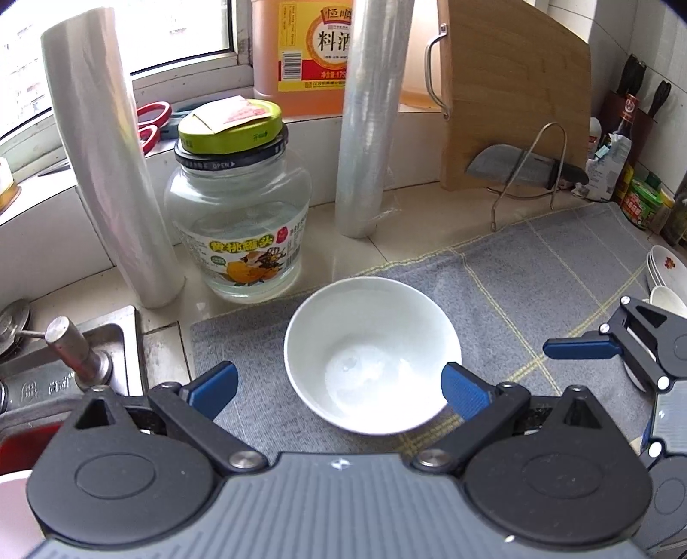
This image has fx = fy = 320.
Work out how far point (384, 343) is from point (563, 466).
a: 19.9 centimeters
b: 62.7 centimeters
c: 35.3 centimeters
a
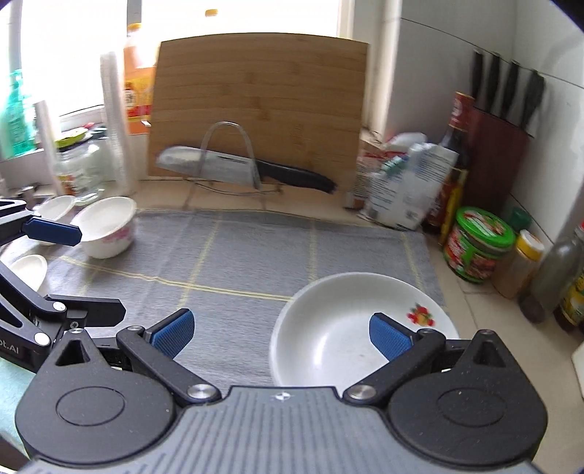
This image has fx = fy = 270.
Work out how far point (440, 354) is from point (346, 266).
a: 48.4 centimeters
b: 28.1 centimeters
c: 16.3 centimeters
b
